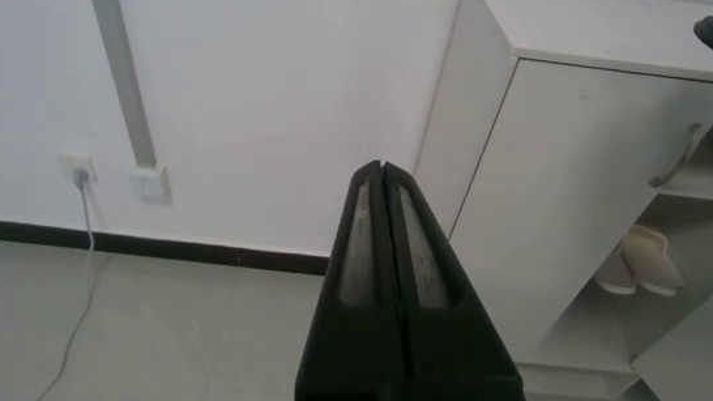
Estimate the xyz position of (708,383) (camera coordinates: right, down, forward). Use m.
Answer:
(0.601, 0.313, 0.743)

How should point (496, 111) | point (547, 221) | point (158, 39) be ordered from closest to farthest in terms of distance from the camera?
point (496, 111) → point (547, 221) → point (158, 39)

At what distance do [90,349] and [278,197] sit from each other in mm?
523

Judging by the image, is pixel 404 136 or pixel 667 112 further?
pixel 404 136

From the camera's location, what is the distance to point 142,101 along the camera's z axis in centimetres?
77.5

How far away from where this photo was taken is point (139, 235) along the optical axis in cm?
103.0

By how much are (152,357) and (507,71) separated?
2.947 feet

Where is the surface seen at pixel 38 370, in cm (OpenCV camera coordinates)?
(-66.3, 35.4, 87.2)

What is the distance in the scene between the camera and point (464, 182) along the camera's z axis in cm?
54.2

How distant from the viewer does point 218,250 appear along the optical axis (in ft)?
3.405

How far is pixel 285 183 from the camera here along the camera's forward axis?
35.49 inches

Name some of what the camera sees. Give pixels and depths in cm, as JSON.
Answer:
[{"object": "handle", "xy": [679, 157], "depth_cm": 50.1}]

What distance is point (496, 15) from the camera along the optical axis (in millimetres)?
478

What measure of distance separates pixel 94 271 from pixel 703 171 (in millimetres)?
1260

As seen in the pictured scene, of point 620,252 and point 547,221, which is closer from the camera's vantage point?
point 547,221

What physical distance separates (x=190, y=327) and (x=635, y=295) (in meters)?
0.969

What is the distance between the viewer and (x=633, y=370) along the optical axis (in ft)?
2.880

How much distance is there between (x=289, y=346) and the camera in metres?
0.958
